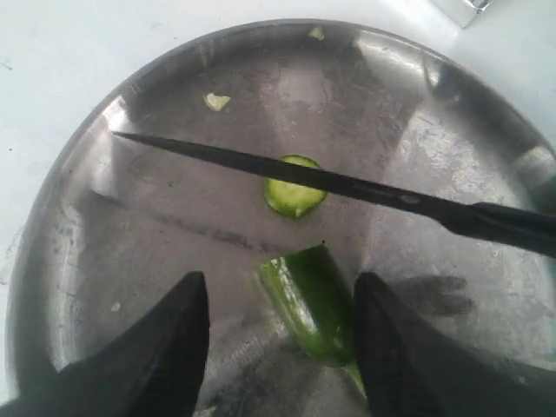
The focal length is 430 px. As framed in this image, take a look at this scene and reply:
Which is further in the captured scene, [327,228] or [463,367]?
[327,228]

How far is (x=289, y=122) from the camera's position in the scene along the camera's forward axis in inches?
8.13

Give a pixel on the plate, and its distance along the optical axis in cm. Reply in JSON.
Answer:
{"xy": [87, 226], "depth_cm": 16.8}

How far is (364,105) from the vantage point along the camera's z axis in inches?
8.62

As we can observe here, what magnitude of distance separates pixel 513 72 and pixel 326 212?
0.156 meters

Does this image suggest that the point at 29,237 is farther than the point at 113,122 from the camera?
No

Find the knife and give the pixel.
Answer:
[347, 185]

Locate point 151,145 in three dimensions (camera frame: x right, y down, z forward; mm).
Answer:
(-53, -19, 182)

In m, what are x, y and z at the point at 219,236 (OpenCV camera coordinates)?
(-0.024, 0.020, 0.179)

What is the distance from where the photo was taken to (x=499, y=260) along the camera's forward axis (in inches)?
8.01

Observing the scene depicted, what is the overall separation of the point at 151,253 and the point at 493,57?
0.226 m

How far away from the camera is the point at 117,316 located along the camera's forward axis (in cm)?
15.9

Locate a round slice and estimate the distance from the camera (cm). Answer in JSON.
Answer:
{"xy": [294, 188], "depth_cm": 18.4}

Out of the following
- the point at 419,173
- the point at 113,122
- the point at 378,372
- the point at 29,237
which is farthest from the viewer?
the point at 419,173

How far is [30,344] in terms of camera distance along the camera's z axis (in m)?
0.148

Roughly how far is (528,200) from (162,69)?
187mm

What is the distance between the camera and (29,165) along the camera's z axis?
174 millimetres

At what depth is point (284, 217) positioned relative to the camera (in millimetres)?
189

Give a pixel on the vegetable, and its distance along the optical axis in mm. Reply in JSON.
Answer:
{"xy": [313, 300], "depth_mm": 152}

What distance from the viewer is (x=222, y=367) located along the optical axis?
0.532 feet

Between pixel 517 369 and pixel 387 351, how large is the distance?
0.119 metres
